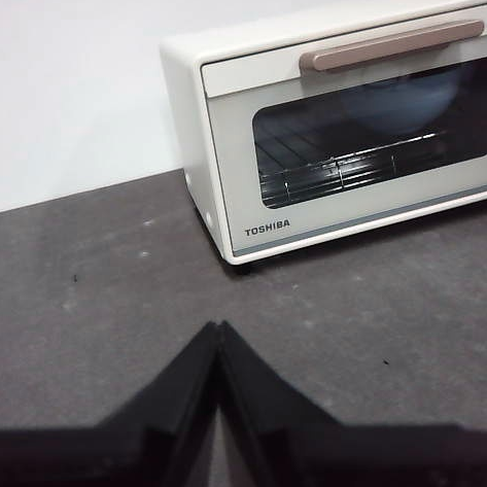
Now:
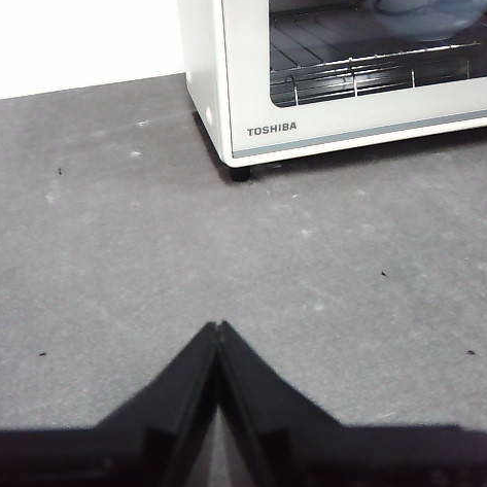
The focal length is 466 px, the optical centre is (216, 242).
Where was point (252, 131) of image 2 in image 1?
[250, 231]
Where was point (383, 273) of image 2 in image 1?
[385, 361]
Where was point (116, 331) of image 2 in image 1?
hidden
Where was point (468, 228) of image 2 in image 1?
[462, 308]
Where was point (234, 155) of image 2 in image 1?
[235, 254]
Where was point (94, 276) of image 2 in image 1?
[112, 385]
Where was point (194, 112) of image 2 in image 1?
[195, 208]
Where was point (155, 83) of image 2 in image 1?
[158, 181]
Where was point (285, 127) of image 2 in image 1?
[279, 224]
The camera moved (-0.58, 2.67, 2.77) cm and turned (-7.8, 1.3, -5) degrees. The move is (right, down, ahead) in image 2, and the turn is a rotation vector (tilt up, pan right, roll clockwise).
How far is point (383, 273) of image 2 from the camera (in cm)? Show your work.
In image 1: (385, 361)
Lens distortion: small
With the camera's turn undone = (385, 361) rotated by (7.8, -1.3, 5) degrees = (361, 308)
Shift in y = 308 - 273 = 35 px
Pixels from centre = 308 - 242 = 66 px
Depth = (focal length * move down - pixels from centre * move ahead) / shift = (466 * 2.67 - 66 * 2.77) / 35 = (1244.22 - 182.82) / 35 = 1061.4 / 35 = 30.3 cm
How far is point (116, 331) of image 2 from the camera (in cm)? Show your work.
In image 1: hidden, so can't triangulate
Estimated depth ≈ 28.2 cm
